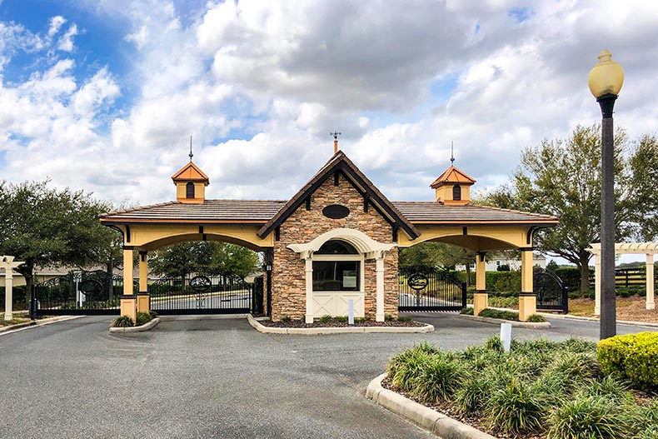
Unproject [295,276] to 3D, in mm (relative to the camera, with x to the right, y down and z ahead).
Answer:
(-1105, 1883, 18266)

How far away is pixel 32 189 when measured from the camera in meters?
28.6

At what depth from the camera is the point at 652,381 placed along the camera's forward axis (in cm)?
655

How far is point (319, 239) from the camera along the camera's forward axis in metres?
17.5

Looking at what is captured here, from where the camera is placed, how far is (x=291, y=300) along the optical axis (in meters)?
18.2

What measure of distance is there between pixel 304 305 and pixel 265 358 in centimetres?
657

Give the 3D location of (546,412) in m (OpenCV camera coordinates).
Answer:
(2.38, 2.11, 6.10)

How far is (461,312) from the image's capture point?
24.1 metres

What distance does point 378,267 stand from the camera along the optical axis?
18.4 m

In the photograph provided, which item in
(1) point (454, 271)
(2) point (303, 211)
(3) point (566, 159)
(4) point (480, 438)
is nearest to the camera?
(4) point (480, 438)

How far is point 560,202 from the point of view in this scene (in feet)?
95.9

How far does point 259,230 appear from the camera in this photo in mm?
18828

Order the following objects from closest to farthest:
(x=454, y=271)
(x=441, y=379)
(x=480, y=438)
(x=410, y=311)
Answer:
1. (x=480, y=438)
2. (x=441, y=379)
3. (x=410, y=311)
4. (x=454, y=271)

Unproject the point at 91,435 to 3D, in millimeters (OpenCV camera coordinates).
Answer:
(-2711, 2459, 6355)

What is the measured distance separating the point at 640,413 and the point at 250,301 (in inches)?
769

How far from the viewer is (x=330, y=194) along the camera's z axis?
61.1 ft

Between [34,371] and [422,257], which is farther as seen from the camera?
[422,257]

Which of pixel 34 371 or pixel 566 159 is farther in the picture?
pixel 566 159

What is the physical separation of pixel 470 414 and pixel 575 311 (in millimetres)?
21148

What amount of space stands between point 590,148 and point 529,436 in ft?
87.0

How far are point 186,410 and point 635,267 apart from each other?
98.1 feet

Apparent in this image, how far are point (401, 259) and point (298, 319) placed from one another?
29.6 m

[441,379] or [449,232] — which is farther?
[449,232]
